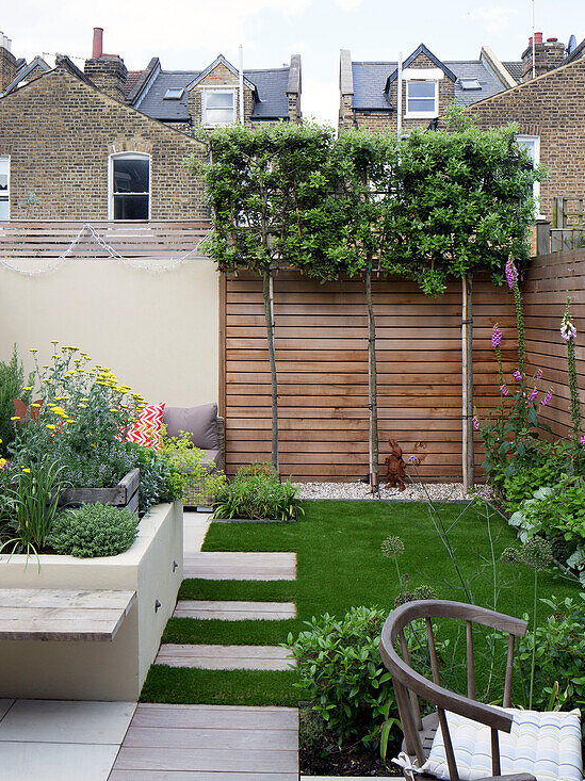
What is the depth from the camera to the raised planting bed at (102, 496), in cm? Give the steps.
Opposite edges: (60, 497), (138, 497)
Physical size across the view ≈ 38.3 cm
Size in the image = 138 - 60 = 78 px
Focal length ≈ 820 px
Distance from the camera = focal length × physical size / size in the image = 820 × 38.3 / 78 = 402.6 cm
